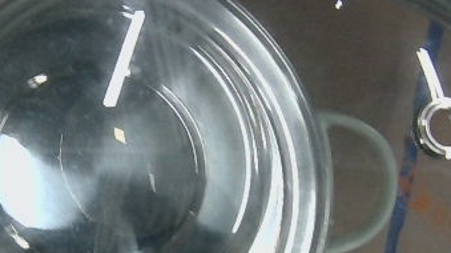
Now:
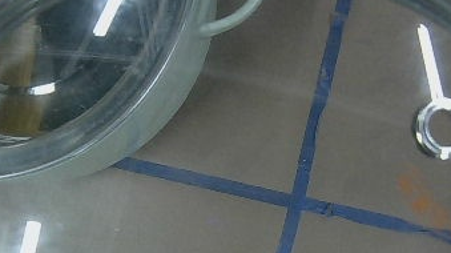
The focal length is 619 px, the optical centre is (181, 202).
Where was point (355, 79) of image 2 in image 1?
[432, 196]
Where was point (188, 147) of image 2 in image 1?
out of view
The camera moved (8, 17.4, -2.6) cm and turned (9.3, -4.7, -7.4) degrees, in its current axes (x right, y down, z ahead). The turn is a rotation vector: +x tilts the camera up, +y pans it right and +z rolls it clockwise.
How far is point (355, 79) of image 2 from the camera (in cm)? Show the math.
Match in image 1: (432, 196)
Lens distortion: small
Without the rotation = (432, 196) rotated by (-9.3, 4.7, 7.4) degrees = (490, 337)
Shift in y = 337 − 79 = 258 px
Pixels from centre = 337 − 202 = 135 px
Depth = (focal length × move down − pixels from centre × move ahead) ÷ shift = (619 × 17.4 − 135 × (-2.6)) ÷ 258 = (10770.6 − (-351)) ÷ 258 = 11121.6 ÷ 258 = 43.1 cm
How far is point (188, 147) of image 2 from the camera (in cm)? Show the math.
Match in image 1: out of view, so can't triangulate
Depth by eye ≈ 44.5 cm
